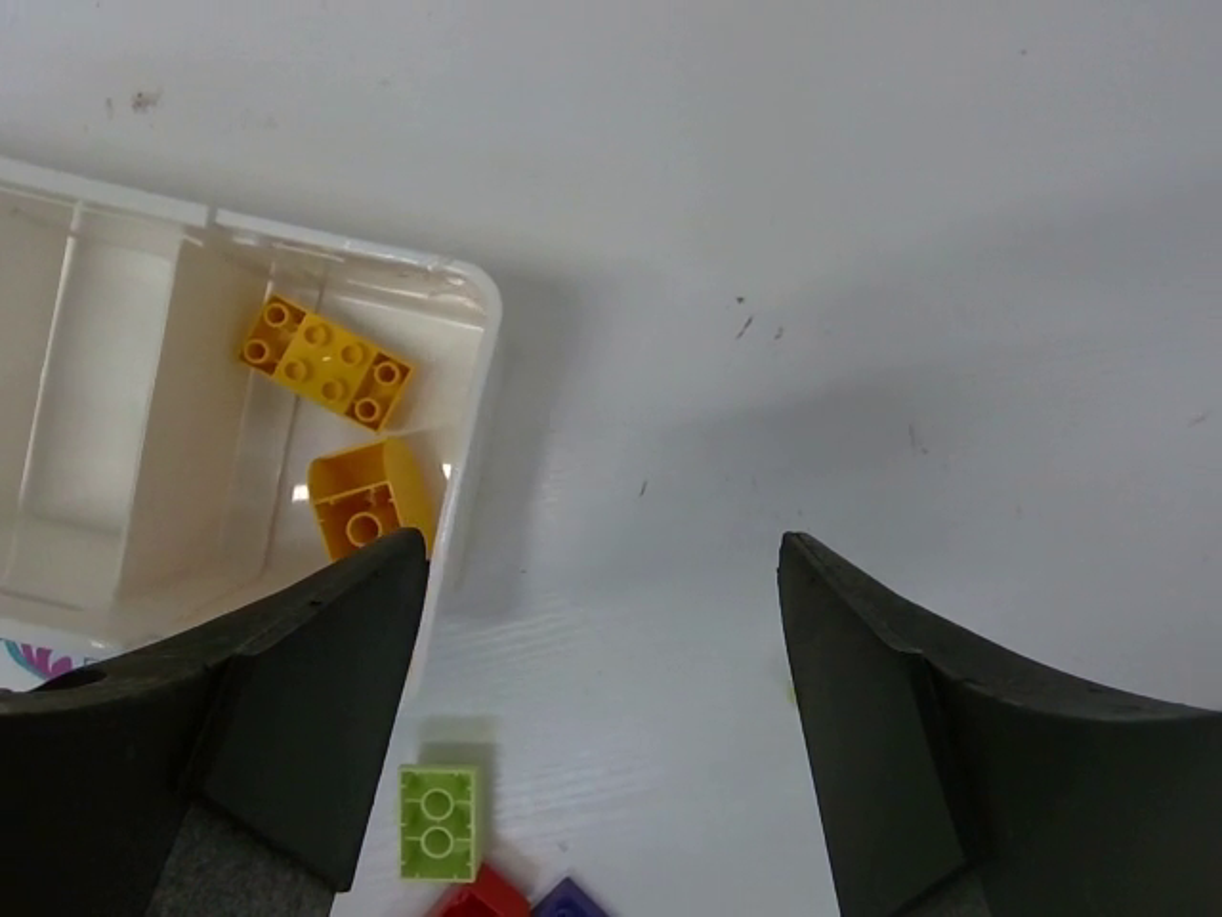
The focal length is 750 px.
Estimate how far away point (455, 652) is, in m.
0.322
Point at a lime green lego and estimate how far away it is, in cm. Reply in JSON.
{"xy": [440, 797], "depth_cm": 30.5}
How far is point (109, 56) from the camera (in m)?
0.315
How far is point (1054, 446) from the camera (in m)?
0.316
